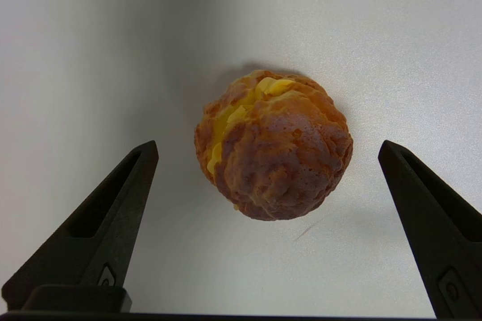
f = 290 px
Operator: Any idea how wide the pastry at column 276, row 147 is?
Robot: 6.6 centimeters
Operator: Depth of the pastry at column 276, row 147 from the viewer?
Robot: 11.6 centimeters
